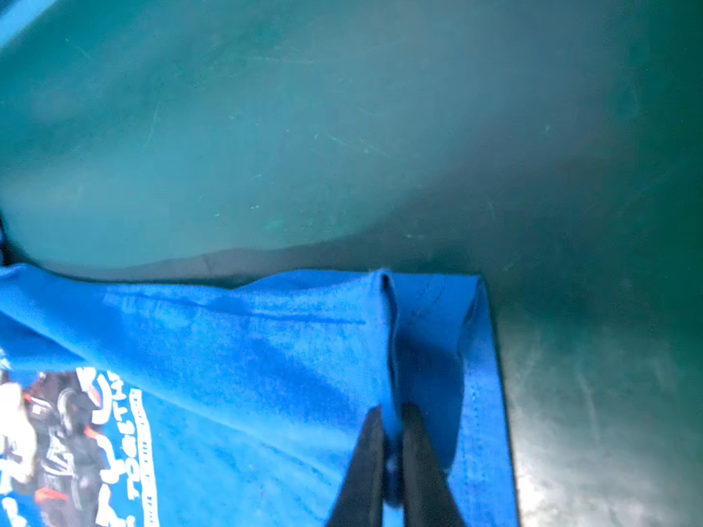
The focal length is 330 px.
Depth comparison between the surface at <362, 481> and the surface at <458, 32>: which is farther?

The surface at <458, 32>

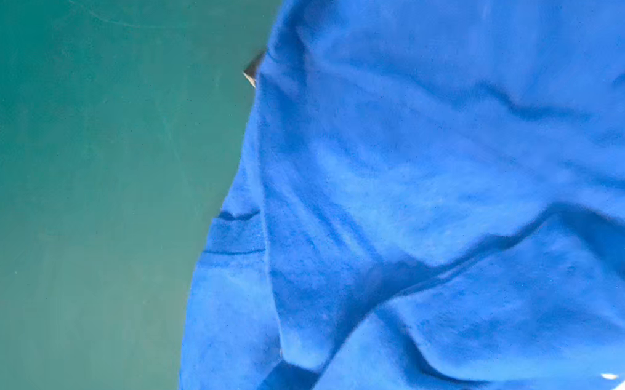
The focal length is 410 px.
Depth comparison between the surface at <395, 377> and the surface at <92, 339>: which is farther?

The surface at <92, 339>

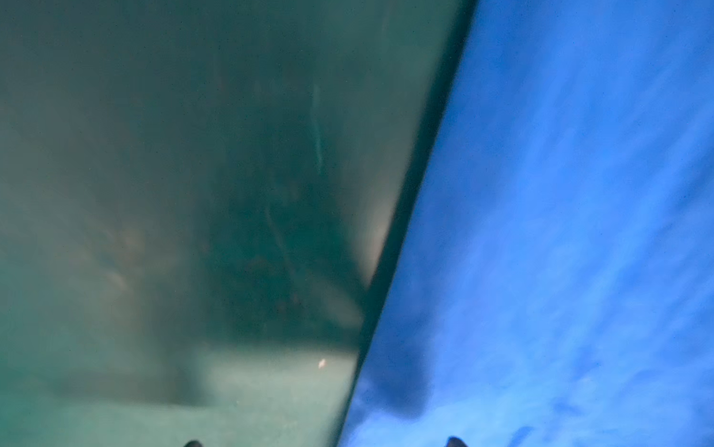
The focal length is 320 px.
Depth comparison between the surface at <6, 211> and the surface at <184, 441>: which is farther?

The surface at <184, 441>

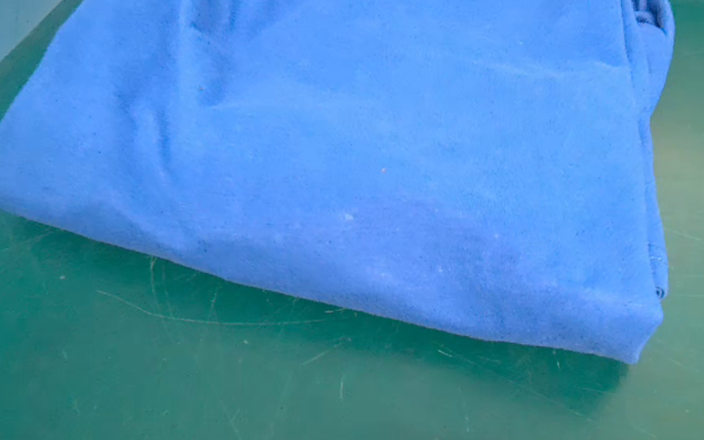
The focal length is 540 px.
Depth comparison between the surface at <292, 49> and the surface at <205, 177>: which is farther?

The surface at <292, 49>

